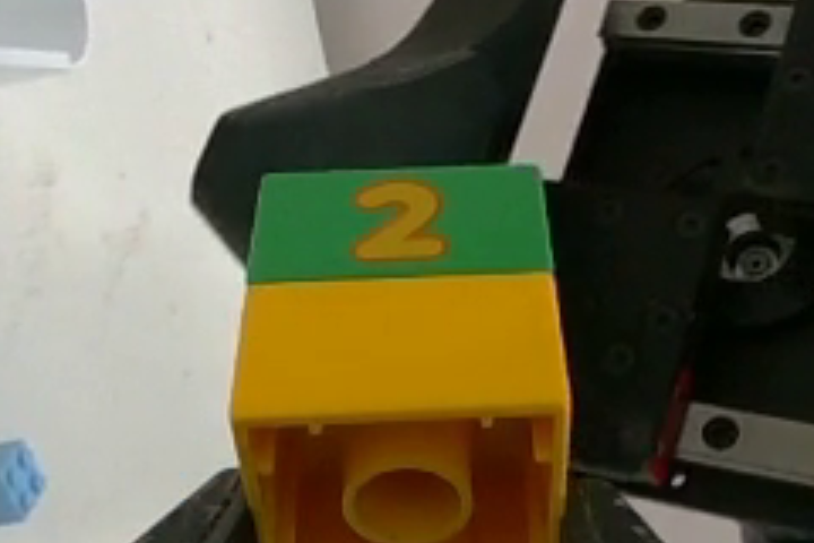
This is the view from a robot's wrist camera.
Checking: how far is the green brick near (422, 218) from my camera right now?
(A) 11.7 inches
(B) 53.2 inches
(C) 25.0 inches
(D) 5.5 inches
(D)
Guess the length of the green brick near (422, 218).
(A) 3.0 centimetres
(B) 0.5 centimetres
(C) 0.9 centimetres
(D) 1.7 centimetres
(A)
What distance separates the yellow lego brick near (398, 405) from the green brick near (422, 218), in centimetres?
2.7 centimetres
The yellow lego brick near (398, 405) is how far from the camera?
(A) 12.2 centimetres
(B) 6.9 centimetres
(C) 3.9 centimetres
(A)
